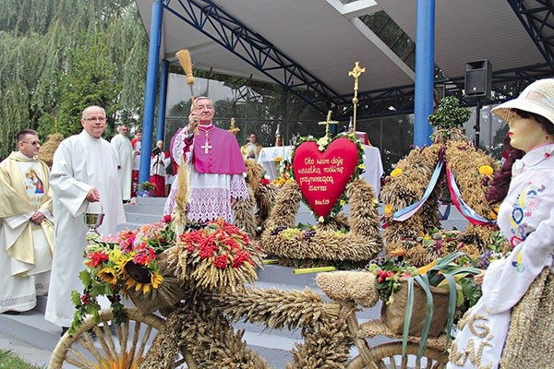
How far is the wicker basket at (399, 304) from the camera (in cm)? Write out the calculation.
Edge pixels: (380, 310), (447, 310)
Actual span ≈ 28.5 cm
Span in pixels = 447 − 380 = 67 px
Focal length ≈ 560 px
Depth = focal length × actual span / span in pixels = 560 × 28.5 / 67 = 238.2 cm
